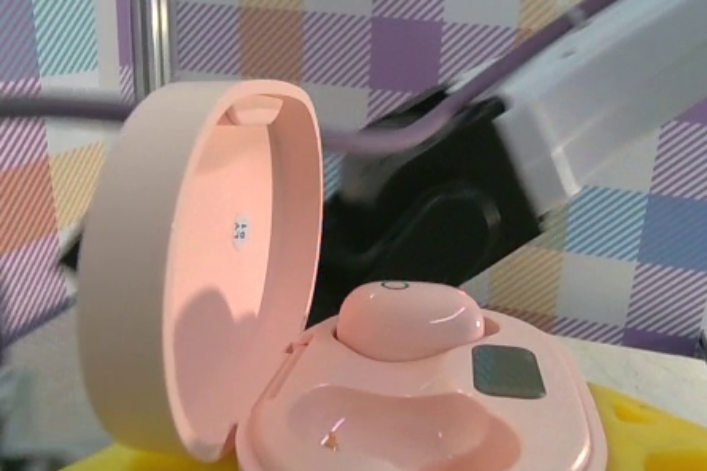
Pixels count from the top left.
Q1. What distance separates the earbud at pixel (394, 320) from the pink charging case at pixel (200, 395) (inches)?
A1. Close to 1.0 in.

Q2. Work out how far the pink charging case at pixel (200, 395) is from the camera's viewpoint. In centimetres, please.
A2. It's roughly 6.9 cm from the lens.

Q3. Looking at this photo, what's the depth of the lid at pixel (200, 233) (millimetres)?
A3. 76 mm.

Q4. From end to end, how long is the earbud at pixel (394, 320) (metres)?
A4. Around 0.020 m long.

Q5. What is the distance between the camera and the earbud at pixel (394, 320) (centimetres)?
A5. That's 8.2 cm.

